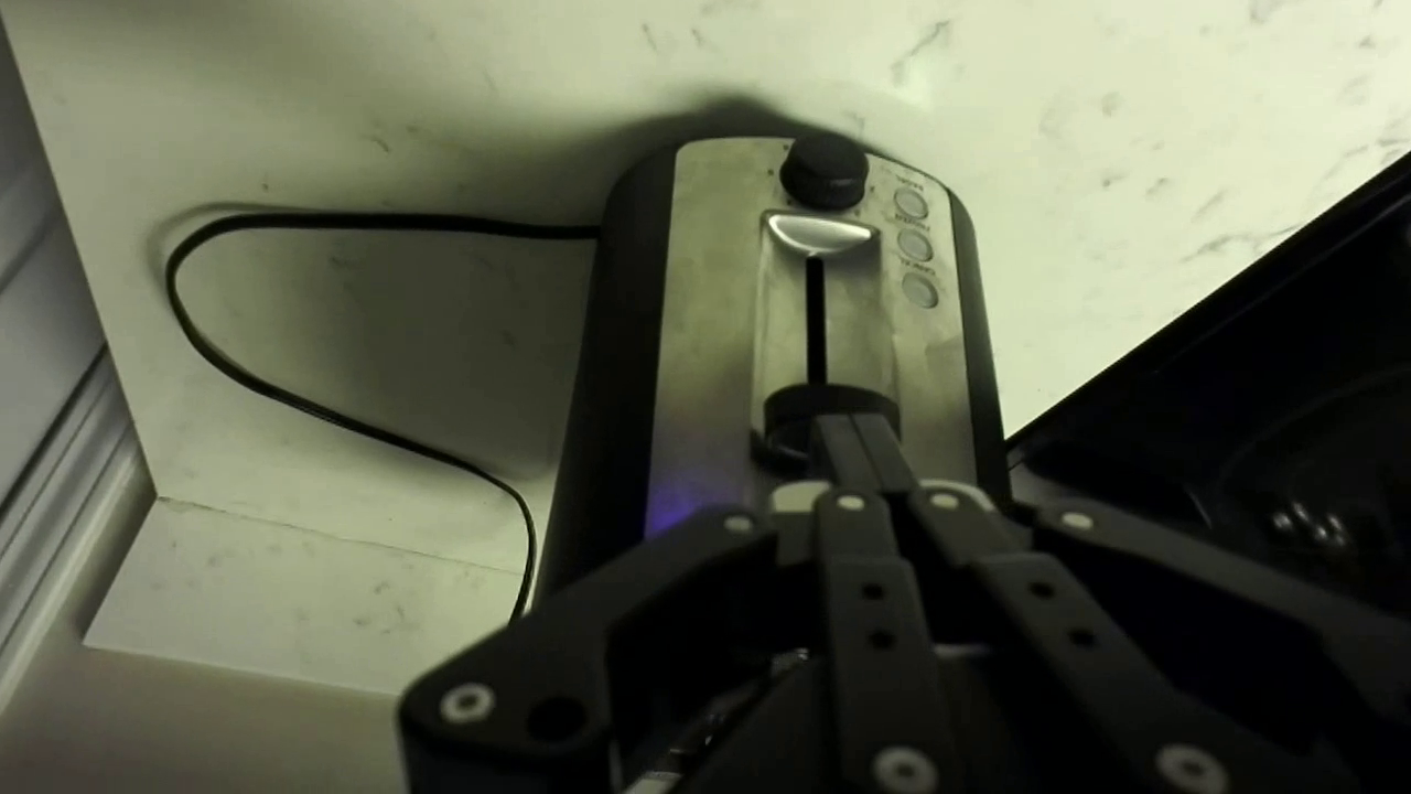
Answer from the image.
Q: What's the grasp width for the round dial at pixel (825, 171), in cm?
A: 2.8 cm
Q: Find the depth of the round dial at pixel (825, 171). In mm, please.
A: 268 mm
